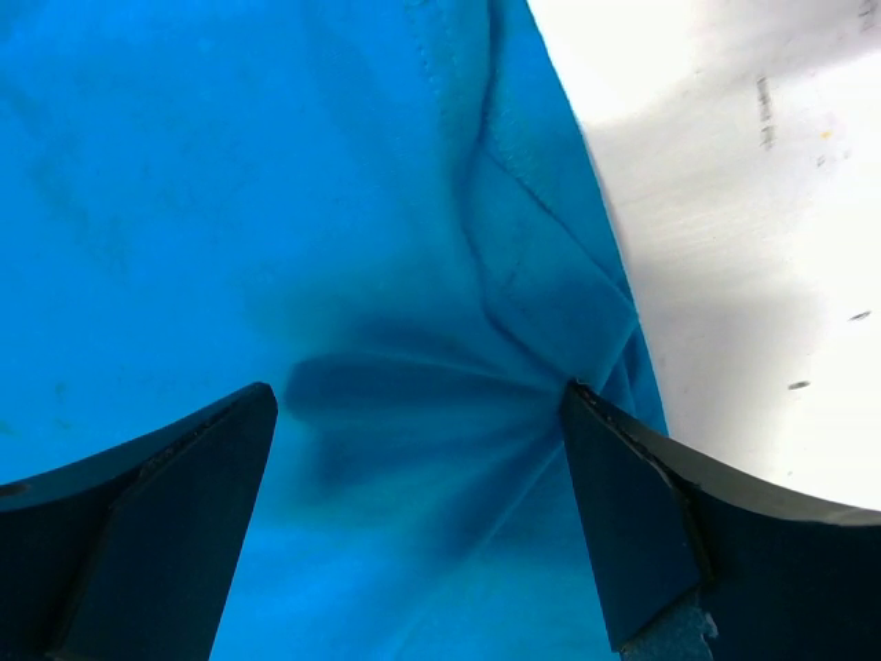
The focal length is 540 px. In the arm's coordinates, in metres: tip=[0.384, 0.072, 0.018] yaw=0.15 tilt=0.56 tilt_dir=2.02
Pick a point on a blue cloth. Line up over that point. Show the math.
Blue cloth: pixel (332, 200)
Spot straight below the gripper: (421, 391)
Offset right in the image ≈ -0.024 m
Offset up in the image ≈ 0.052 m
Image right, in the arm's axes = (cos(yaw), sin(yaw)) = (cos(0.15), sin(0.15)) = (0.989, 0.149)
Image up, in the arm's axes = (-sin(yaw), cos(yaw)) = (-0.149, 0.989)
Move = offset right · image right + offset up · image up = -0.024 · (0.989, 0.149) + 0.052 · (-0.149, 0.989) = (-0.031, 0.048) m
Goal = tip + move = (0.384, 0.072) + (-0.031, 0.048) = (0.353, 0.120) m
Distance to move = √((-0.031)² + 0.048²) = 0.057 m
Lined up before the move (within 0.02 m)? 0.057 ≥ 0.02, so no
